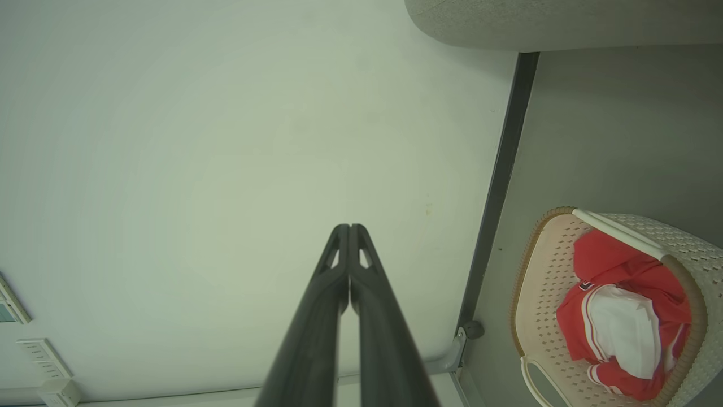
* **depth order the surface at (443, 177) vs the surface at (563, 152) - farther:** surface at (443, 177)
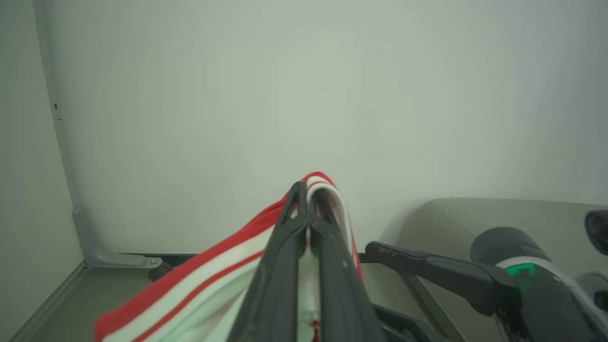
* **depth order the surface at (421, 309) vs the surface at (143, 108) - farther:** surface at (421, 309)
